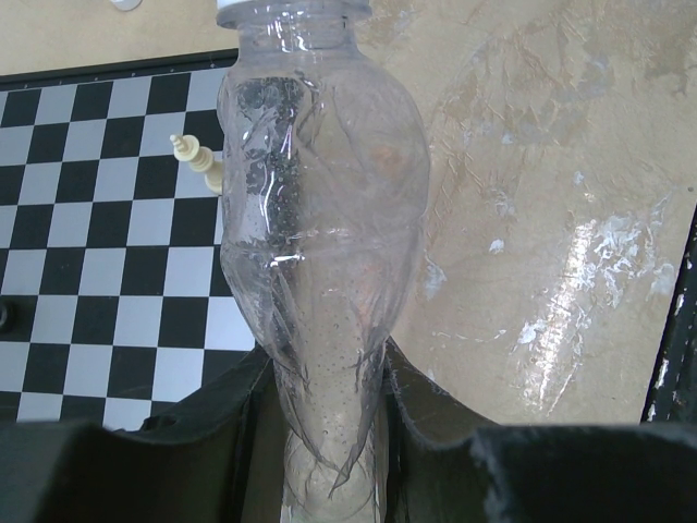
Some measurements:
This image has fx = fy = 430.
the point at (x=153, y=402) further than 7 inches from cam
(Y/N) Y.
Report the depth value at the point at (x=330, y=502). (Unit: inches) 3.7 inches.
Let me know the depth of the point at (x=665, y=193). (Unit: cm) 26.7 centimeters.
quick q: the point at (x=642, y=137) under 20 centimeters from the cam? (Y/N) N.
